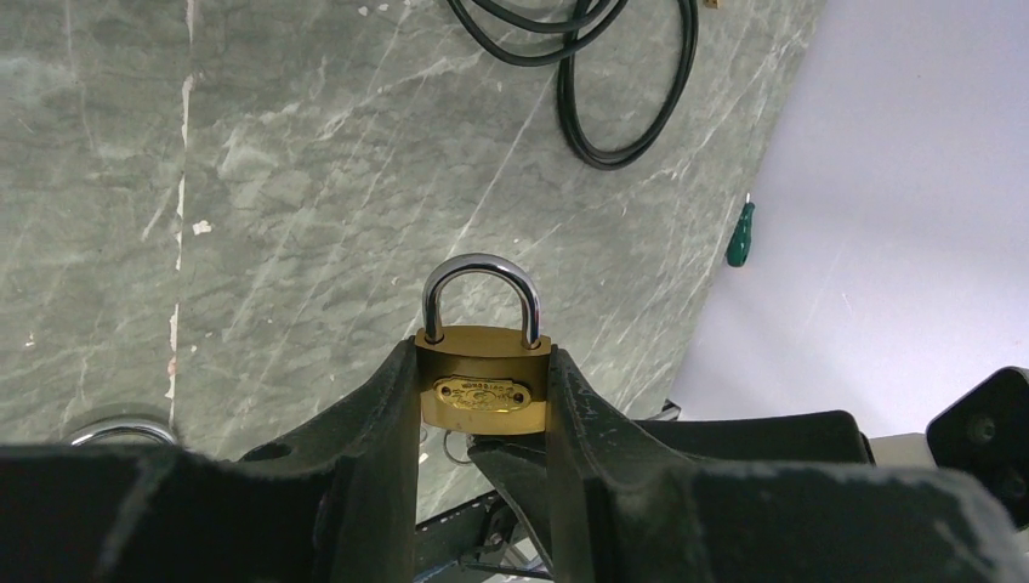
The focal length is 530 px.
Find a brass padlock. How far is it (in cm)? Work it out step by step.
Location: (483, 363)
Edges: (415, 344), (550, 344)
Apparent size = 550 - 415 = 135 px
Real size: about 3.6 cm
Depth = focal length * real size / apparent size = 530 * 3.6 / 135 = 14.1 cm
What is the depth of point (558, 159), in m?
0.371
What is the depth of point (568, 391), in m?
0.108
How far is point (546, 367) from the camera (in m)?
0.137
